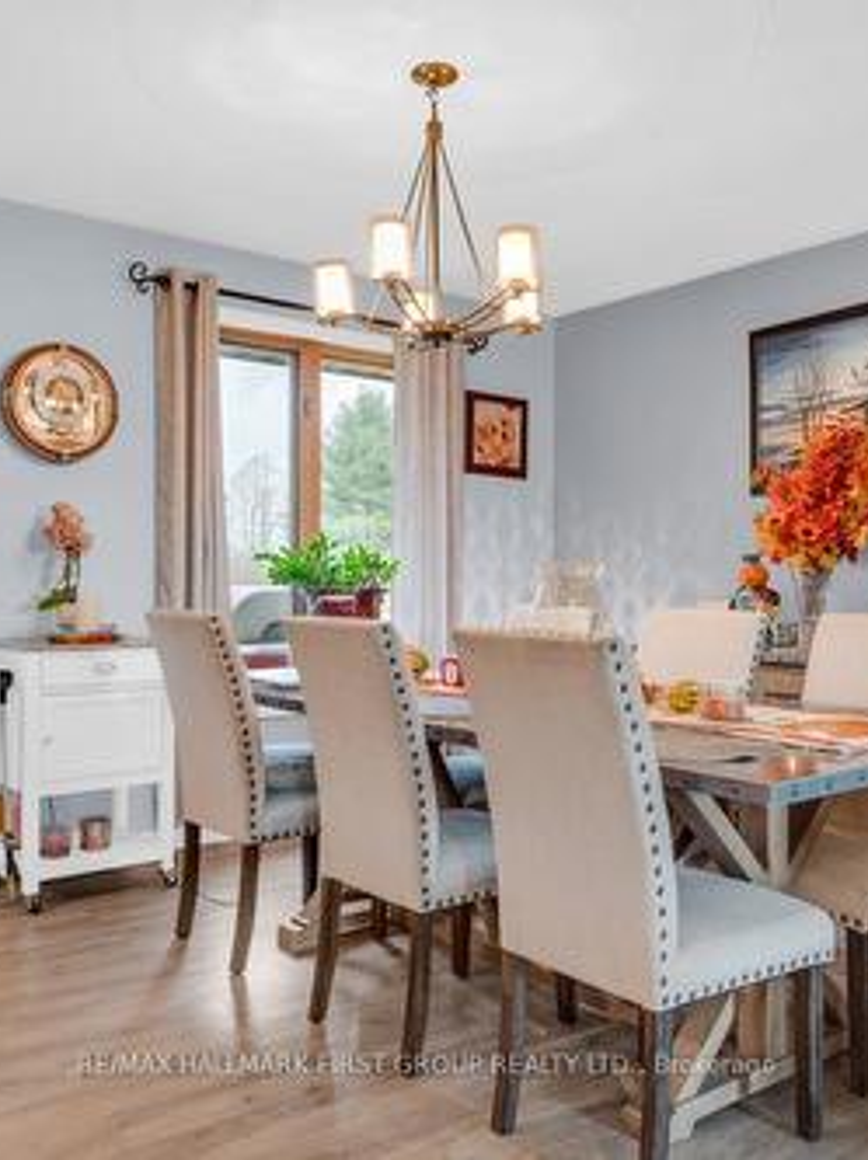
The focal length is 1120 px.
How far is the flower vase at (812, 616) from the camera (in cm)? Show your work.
Endpoints: (822, 570), (803, 657)
Physical size ≈ 30.8 cm
Size in pixels = √((822 - 803)² + (657 - 570)²) = 89 px
Depth = focal length × physical size / size in pixels = 1120 × 30.8 / 89 = 387.6 cm
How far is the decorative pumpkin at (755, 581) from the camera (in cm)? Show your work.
Endpoints: (756, 554), (756, 611)
Physical size ≈ 22.2 cm
Size in pixels = 611 - 554 = 57 px
Depth = focal length × physical size / size in pixels = 1120 × 22.2 / 57 = 436.2 cm
